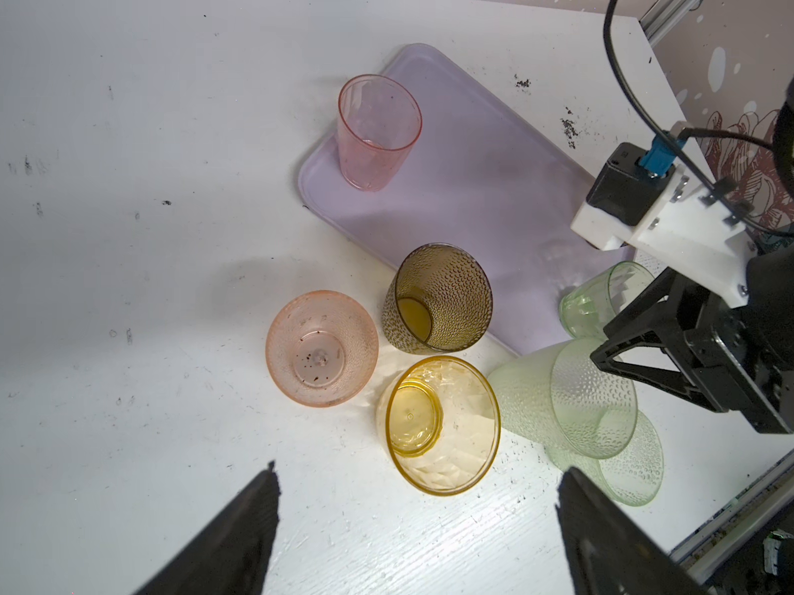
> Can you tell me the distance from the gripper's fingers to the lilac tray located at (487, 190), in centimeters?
36.3
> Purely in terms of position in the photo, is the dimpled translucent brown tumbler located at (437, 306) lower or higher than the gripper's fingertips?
higher
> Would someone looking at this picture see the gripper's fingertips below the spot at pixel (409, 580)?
no
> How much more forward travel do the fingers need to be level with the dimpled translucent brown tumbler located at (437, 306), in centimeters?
22.5
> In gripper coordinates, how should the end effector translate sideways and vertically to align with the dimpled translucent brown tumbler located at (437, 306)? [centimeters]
2.3 to the right, 7.1 down
